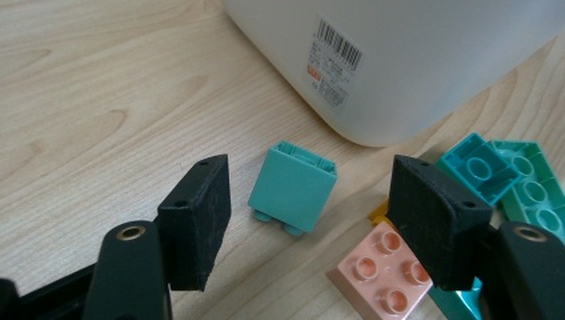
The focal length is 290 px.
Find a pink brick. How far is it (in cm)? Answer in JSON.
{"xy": [379, 276], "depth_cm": 11.7}
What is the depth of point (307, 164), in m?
0.12
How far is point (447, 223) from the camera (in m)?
0.07
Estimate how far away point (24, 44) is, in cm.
17.0
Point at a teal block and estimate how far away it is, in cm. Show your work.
Pixel: (297, 178)
Edges: (278, 219), (308, 150)
Span in pixels = sqrt((308 - 278)^2 + (219 - 150)^2) = 75 px
Real span: about 3.5 cm
Distance = focal length * real span / span in pixels = 290 * 3.5 / 75 = 13.5 cm
